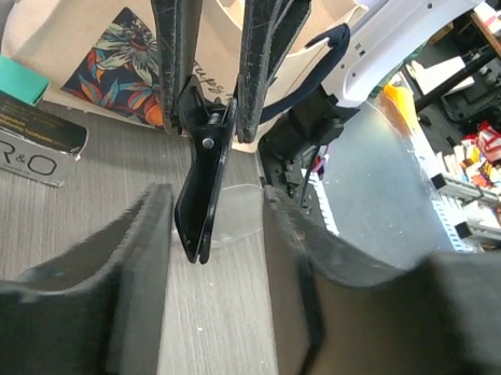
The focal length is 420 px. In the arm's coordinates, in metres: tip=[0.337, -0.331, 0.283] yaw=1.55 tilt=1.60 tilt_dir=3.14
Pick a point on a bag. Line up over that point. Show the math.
Bag: at (80, 27)
Spot straight below the gripper: (216, 192)
Offset right in the picture ≈ -0.058 m
Offset up in the picture ≈ 0.255 m
Picture right, in the arm's axes = (cos(yaw), sin(yaw)) = (cos(1.55), sin(1.55)) = (0.021, 1.000)
Picture up, in the arm's axes = (-sin(yaw), cos(yaw)) = (-1.000, 0.021)
Move = offset right × picture right + offset up × picture up = -0.058 × (0.021, 1.000) + 0.255 × (-1.000, 0.021) = (-0.256, -0.053) m
Target = tip + move = (0.337, -0.331) + (-0.256, -0.053) = (0.081, -0.384) m
Length of the move = √((-0.256)² + (-0.053)²) = 0.261 m
Lined up to begin with (within 0.02 m)? 0.261 ≥ 0.02, so no
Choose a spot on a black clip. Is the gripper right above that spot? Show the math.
Black clip: at (207, 122)
Spot straight below the gripper: (216, 192)
Offset right in the picture ≈ -0.009 m
Offset up in the picture ≈ 0.023 m
Picture right, in the arm's axes = (cos(yaw), sin(yaw)) = (cos(1.55), sin(1.55)) = (0.021, 1.000)
Picture up, in the arm's axes = (-sin(yaw), cos(yaw)) = (-1.000, 0.021)
Move = offset right × picture right + offset up × picture up = -0.009 × (0.021, 1.000) + 0.023 × (-1.000, 0.021) = (-0.023, -0.009) m
Target = tip + move = (0.337, -0.331) + (-0.023, -0.009) = (0.314, -0.340) m
Length of the move = √((-0.023)² + (-0.009)²) = 0.025 m
Lined up (within 0.02 m)? 0.025 ≥ 0.02, so no
